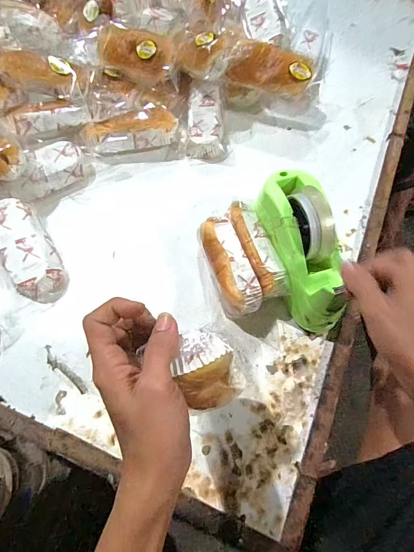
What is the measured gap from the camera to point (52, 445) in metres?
0.38

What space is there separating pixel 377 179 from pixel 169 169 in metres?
0.35

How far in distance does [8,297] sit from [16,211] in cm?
12.0

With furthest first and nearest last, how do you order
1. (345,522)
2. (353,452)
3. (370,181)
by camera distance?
(370,181)
(353,452)
(345,522)

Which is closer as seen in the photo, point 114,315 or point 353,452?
point 114,315

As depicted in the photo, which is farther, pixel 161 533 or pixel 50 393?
pixel 50 393

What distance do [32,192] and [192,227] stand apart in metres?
0.25

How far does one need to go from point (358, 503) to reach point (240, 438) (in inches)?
6.41

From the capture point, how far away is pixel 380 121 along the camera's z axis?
605 millimetres

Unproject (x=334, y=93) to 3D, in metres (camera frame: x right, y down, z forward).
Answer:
(0.241, -0.345, 0.627)

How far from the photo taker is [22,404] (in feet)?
1.34

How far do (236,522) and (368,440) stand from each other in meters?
0.23

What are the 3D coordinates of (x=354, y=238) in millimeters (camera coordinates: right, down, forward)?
(230, -59, 515)

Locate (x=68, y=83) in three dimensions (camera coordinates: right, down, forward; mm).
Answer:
(-216, -299, 516)

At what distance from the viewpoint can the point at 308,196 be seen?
1.294 feet

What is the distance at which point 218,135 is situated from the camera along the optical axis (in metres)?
0.55

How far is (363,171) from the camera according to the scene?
565mm

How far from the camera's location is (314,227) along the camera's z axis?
0.39 metres

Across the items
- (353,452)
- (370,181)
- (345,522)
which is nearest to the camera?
(345,522)

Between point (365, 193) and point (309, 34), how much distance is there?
1.111ft

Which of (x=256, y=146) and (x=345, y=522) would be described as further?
(x=256, y=146)

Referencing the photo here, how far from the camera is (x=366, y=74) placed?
65.0 cm

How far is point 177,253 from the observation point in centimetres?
49.7
